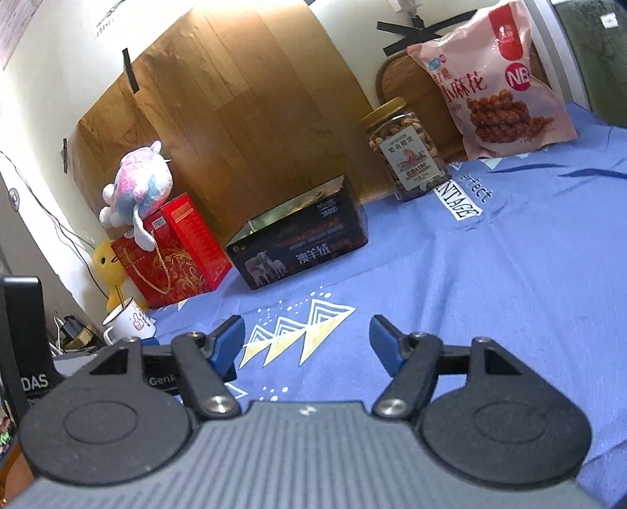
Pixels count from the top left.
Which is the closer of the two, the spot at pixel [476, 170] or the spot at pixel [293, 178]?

The spot at pixel [476, 170]

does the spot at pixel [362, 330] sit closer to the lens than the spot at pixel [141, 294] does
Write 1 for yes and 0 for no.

1

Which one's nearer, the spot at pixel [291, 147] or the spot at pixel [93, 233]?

The spot at pixel [291, 147]

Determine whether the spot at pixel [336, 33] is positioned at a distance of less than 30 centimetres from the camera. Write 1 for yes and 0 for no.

0

